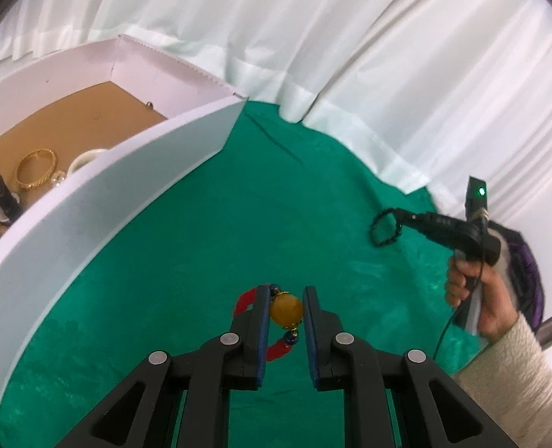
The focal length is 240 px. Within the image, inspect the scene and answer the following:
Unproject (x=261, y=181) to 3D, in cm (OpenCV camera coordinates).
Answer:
(-2.2, -6.4, 35.8)

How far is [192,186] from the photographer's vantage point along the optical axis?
0.289 m

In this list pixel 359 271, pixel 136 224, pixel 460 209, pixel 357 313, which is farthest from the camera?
pixel 460 209

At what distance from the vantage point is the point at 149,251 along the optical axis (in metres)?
0.214

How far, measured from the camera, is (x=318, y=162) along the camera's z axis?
0.482m

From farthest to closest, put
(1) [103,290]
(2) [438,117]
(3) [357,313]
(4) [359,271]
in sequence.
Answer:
(2) [438,117]
(4) [359,271]
(3) [357,313]
(1) [103,290]

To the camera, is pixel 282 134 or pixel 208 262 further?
pixel 282 134

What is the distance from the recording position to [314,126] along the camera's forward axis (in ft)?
1.837

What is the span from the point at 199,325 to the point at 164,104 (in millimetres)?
327

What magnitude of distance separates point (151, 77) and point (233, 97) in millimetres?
167

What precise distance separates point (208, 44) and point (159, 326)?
56.5 cm

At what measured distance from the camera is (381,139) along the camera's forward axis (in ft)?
1.863

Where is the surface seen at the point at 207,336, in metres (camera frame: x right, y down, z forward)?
(-0.064, 0.103, 0.195)

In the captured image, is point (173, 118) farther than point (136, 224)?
No

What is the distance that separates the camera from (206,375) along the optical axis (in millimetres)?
56

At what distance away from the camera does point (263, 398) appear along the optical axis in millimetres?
176

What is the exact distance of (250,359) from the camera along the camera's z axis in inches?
2.68

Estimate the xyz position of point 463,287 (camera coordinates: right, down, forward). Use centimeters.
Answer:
(25.5, 8.4, 23.9)

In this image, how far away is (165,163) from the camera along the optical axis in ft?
0.718

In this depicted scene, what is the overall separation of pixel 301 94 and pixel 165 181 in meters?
0.384

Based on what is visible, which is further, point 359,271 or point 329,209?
point 329,209

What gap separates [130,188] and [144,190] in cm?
2.9

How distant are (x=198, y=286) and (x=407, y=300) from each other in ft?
1.181
